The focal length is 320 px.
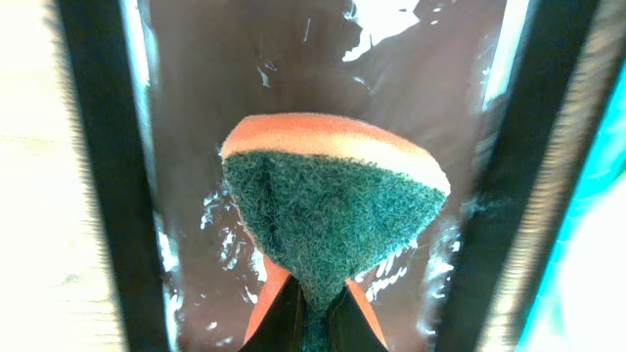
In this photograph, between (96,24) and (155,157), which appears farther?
(155,157)

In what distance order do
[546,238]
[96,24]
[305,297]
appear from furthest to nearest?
1. [546,238]
2. [96,24]
3. [305,297]

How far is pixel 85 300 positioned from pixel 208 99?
168 mm

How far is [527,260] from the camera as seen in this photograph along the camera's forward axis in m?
0.20

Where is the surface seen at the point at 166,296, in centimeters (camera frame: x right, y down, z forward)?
(-9.4, 7.7, 20.2)

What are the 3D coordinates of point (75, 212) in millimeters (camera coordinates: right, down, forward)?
(-143, 21, 188)

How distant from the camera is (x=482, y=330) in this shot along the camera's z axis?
6.90 inches

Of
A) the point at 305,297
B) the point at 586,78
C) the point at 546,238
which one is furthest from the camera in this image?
the point at 546,238

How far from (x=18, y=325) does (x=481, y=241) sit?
1.020ft

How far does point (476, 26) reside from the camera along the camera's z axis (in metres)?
0.15

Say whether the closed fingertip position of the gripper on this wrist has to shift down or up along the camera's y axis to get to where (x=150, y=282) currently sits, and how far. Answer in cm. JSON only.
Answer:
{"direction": "down", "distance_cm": 2.7}

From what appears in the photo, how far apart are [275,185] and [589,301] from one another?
0.24 metres

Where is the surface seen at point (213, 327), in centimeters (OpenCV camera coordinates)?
(-6.9, 10.3, 21.6)

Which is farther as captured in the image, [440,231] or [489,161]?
[440,231]

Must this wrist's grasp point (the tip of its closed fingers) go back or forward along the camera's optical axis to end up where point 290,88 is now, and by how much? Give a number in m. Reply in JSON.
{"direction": "forward", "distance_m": 0.063}

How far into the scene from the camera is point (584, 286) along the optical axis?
0.659 feet

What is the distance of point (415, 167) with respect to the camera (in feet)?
0.23

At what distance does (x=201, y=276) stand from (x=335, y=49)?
0.16 meters

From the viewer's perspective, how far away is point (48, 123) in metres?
0.17

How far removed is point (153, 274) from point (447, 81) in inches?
7.59

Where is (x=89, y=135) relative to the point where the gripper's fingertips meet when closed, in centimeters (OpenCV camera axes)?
(-9.1, -5.1, 3.3)

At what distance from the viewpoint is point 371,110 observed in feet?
0.53

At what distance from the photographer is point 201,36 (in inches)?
5.87

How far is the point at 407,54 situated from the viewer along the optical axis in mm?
152

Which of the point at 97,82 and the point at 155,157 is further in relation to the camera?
the point at 155,157

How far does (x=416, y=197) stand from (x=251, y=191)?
37mm

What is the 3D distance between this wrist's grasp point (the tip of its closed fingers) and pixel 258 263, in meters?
0.11
